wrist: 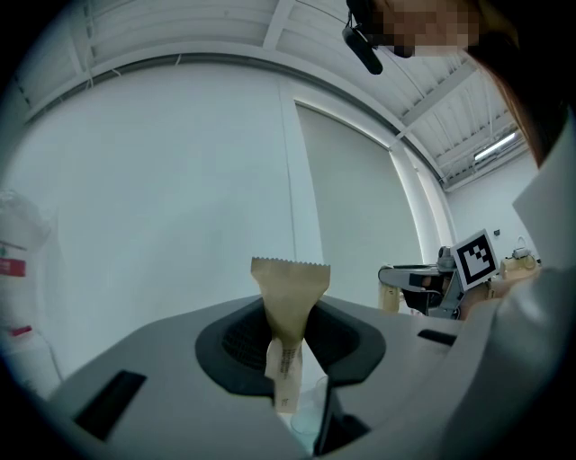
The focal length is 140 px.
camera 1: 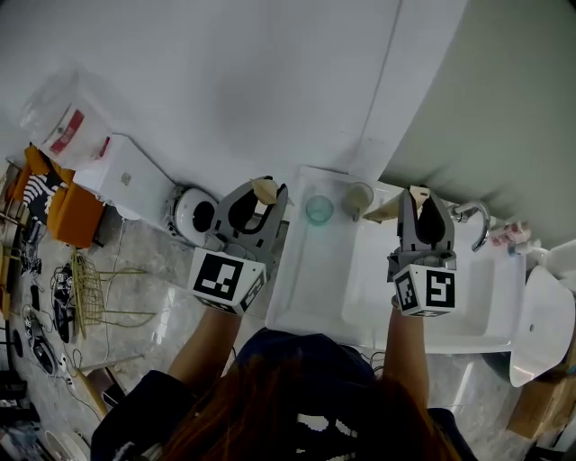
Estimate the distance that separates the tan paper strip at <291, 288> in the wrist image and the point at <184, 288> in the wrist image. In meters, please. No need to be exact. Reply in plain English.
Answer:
The distance of the tan paper strip at <291, 288> in the wrist image from the point at <184, 288> in the wrist image is about 0.34 m.
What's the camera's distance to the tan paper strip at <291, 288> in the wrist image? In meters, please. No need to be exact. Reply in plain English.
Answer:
The tan paper strip at <291, 288> in the wrist image lies at roughly 0.09 m from the camera.
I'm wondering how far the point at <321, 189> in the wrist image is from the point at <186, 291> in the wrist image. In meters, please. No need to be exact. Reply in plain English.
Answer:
Measured point to point, the point at <186, 291> in the wrist image and the point at <321, 189> in the wrist image are 0.78 m apart.
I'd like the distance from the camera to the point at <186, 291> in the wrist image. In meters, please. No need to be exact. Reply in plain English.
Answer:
The camera depth at the point at <186, 291> in the wrist image is 0.27 m.
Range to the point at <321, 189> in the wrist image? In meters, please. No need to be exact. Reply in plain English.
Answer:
The photo places the point at <321, 189> in the wrist image at a depth of 0.77 m.
